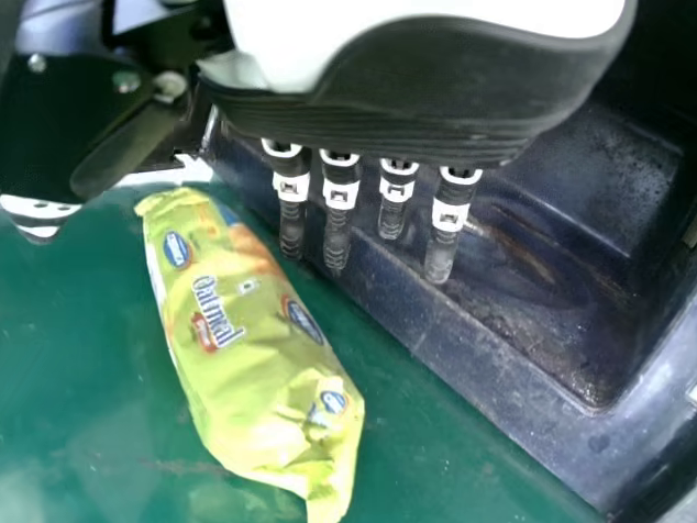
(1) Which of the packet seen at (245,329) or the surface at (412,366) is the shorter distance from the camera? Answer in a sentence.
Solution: When the packet seen at (245,329) and the surface at (412,366) are compared by distance to the camera, the closer is the packet seen at (245,329).
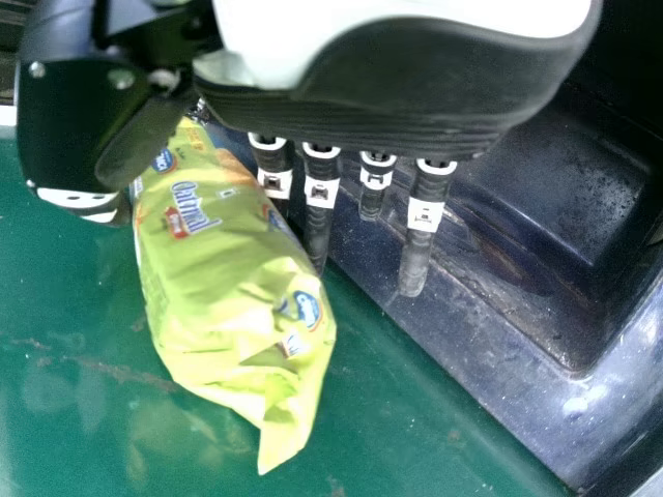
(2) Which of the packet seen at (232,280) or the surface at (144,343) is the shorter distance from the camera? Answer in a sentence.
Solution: When the packet seen at (232,280) and the surface at (144,343) are compared by distance to the camera, the closer is the packet seen at (232,280).
